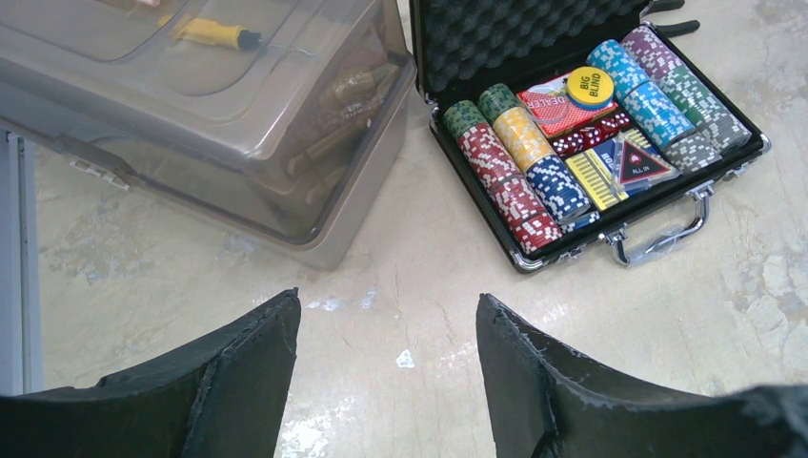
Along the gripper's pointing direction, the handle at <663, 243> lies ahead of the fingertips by 7.1in.
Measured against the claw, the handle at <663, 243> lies right.
